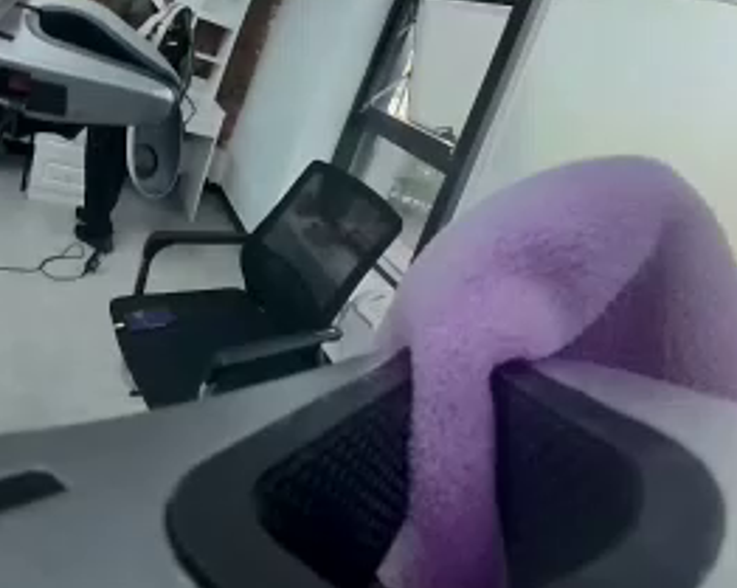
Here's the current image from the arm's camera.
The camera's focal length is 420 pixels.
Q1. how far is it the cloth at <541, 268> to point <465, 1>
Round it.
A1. 2.2 m

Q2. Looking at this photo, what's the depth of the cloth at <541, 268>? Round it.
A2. 0.1 m

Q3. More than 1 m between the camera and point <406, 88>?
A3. yes

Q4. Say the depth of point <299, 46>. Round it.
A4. 2.4 m

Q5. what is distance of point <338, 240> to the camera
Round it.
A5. 1.2 m

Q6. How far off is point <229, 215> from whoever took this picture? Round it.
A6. 2.9 m

